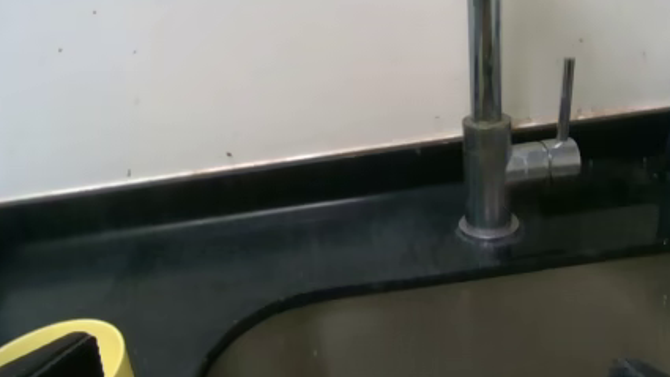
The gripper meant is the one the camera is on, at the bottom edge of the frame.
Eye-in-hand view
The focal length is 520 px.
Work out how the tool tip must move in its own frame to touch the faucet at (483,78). Move the gripper 9.1cm to the right, 2.9cm down and 30.6cm forward.
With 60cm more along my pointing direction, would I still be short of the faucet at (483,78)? no
